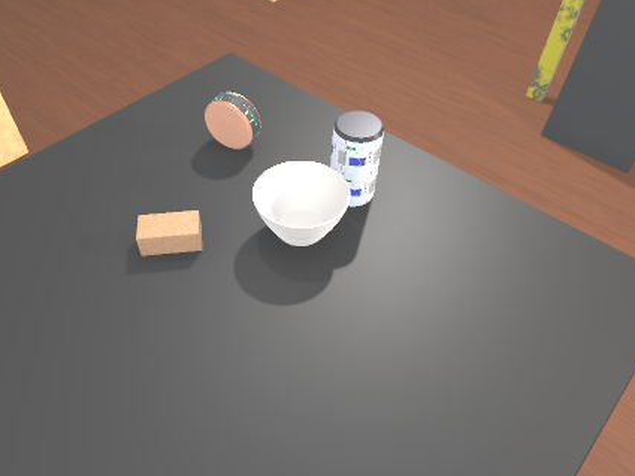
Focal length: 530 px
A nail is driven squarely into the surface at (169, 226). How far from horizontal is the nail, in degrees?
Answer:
roughly 90°
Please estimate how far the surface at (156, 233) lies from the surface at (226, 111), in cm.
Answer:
roughly 23.1 cm
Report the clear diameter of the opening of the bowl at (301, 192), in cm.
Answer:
roughly 12.4 cm
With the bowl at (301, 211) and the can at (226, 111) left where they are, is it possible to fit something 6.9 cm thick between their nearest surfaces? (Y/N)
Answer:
Y
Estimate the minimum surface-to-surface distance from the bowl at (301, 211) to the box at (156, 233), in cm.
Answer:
roughly 7.9 cm
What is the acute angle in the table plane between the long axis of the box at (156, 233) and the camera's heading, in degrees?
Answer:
roughly 79°
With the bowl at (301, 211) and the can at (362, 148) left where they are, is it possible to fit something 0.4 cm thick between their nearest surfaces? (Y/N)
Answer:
Y
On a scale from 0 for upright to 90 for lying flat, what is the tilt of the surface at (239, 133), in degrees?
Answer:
roughly 0°
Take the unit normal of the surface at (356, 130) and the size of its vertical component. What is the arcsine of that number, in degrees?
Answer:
roughly 88°
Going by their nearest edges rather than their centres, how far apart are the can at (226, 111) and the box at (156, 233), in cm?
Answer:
roughly 16.6 cm
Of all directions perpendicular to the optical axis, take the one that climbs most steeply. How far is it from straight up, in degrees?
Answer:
roughly 48°
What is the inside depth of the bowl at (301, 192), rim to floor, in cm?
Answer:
roughly 6.5 cm
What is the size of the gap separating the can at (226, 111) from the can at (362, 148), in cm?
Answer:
roughly 13.9 cm
